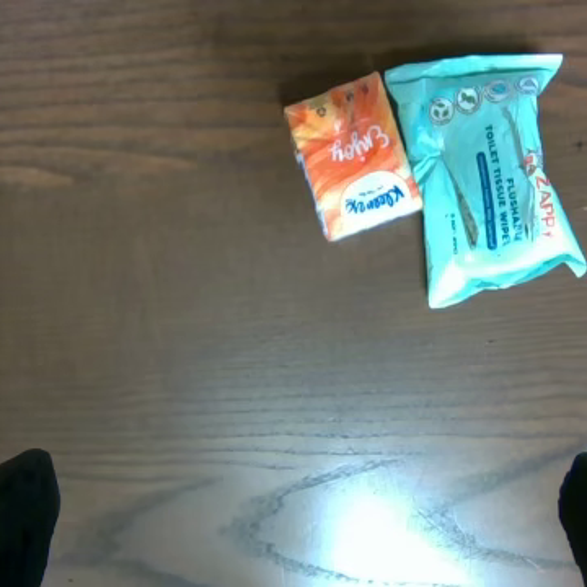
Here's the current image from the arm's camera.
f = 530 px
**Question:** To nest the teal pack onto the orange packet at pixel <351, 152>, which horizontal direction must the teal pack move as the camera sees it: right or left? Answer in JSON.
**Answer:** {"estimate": "left"}

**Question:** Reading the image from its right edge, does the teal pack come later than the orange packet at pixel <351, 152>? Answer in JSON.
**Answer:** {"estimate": "no"}

